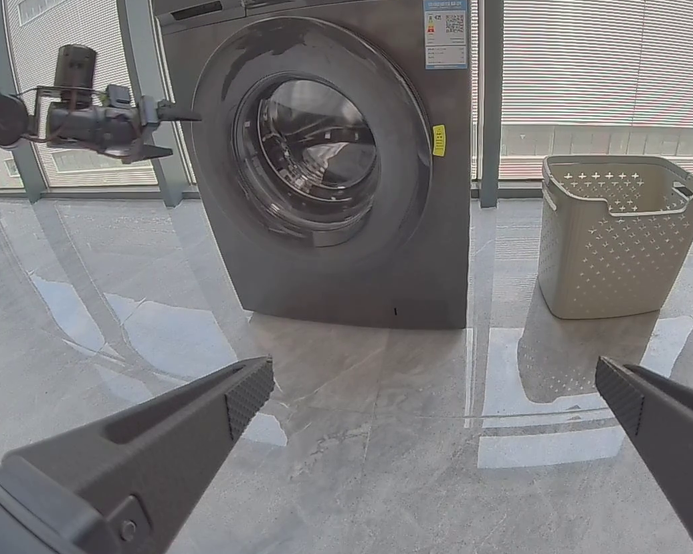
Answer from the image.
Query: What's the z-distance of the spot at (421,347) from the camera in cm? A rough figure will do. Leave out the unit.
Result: 81
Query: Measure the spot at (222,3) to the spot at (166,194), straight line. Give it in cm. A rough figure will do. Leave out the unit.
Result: 133
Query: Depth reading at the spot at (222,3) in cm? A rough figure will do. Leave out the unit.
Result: 47
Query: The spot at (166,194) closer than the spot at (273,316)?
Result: no
